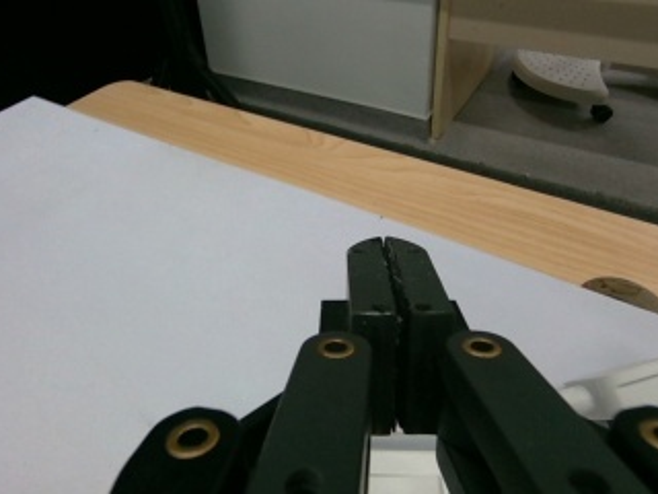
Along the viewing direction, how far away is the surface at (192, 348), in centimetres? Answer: 22.9 cm
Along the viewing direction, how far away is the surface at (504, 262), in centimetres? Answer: 25.2 cm
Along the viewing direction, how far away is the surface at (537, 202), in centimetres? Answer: 31.8 cm
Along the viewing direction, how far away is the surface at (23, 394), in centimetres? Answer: 21.9 cm
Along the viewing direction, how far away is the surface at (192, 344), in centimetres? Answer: 23.1 cm
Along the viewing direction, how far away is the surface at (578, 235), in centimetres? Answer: 29.2 cm
